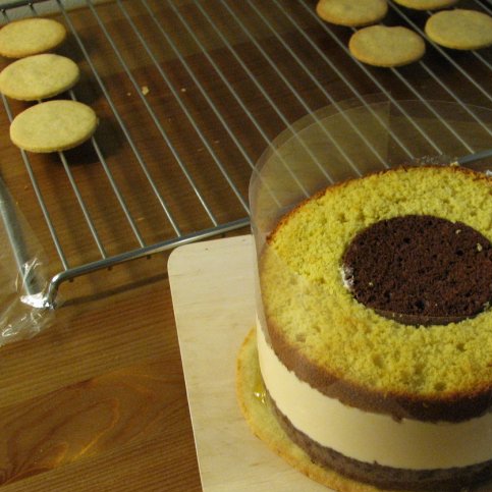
Q1. Straight-line distance, the cookie on cooling rack located at (53, 126) to the layered cake located at (416, 340)? Answer in inches. Digits only.
A1. 16.9

Q2. In three-dimensional space, how far apart are the dark chocolate sponge located at (424, 270) and pixel (53, 405)? Answer in inches. Digits only.
A2. 9.9

Q3. In this image, which is closer: the layered cake located at (416, 340) or the cookie on cooling rack located at (53, 126)?
A3. layered cake

Q4. Range to pixel (115, 60)? Answer in inches. Digits only.
A4. 44.1

Q5. Looking at this photo, is pixel (297, 142) or pixel (354, 12) farther from where the picture was taken?
A5. pixel (354, 12)

